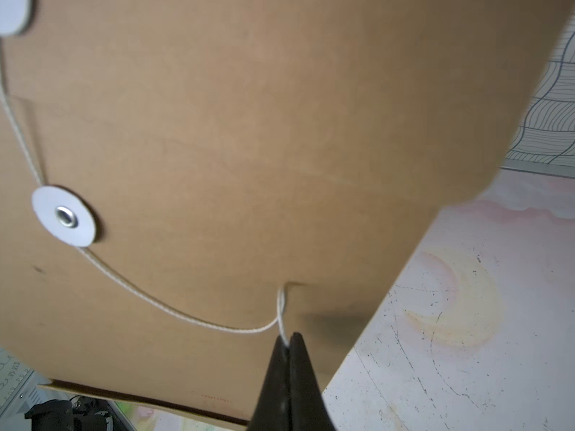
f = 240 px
1. What depth would a depth sensor at the camera report for point (230,302)? Answer in a sentence.
I'd estimate 10.1 cm.
2. Depth of point (216,23) from the viewer? Tell me briefly.
Looks like 4.6 cm.
3. Which is closer to where the photo was taken from, point (161,271) or point (383,241)? Answer in a sentence.
Point (383,241) is in front.
4. Along the viewing direction, how far away is point (264,263)? Tell me briefly.
Roughly 8.5 cm.
5. Given point (126,175) and point (441,251), return the one farther from the camera. Answer in a sentence.
It would be point (441,251).
